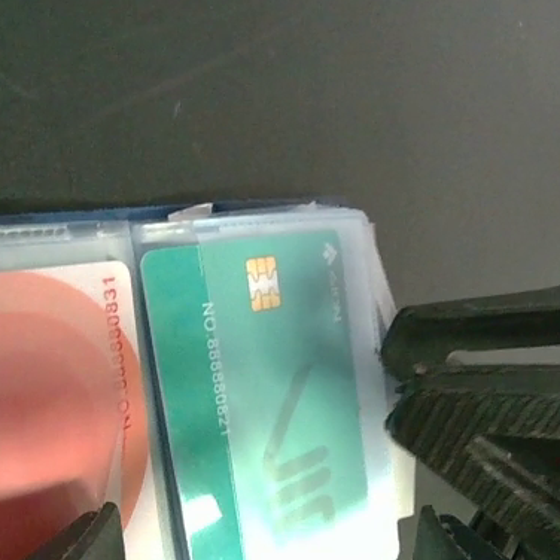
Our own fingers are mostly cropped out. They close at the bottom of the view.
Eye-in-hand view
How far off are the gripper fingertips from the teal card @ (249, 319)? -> Roughly 0.046 metres.
